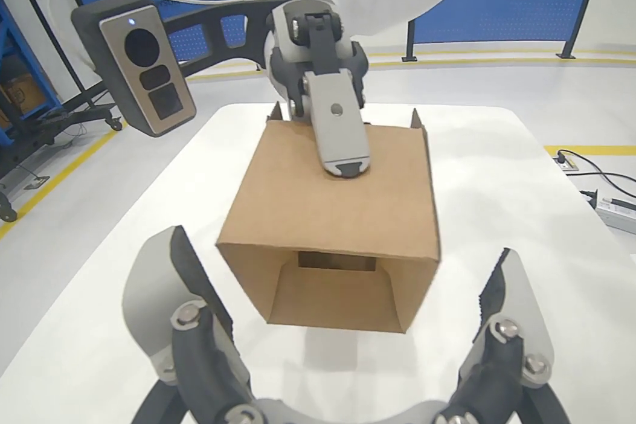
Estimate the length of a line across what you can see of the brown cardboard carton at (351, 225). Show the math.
Real size ≈ 7.9 cm
Edge pixels: (220, 233), (437, 221)
Size in the image = √((437 − 220)² + (233 − 221)²) = 217 px
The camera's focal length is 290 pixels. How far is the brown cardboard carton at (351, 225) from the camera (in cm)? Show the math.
Depth = focal length × real size ÷ size in the image = 290 × 7.9 ÷ 217 = 10.6 cm
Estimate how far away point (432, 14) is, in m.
2.517
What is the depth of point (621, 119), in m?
1.759
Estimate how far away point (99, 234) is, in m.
1.266
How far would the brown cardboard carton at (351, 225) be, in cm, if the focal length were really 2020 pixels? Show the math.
Depth = focal length × real size ÷ size in the image = 2020 × 7.9 ÷ 217 = 73.5 cm
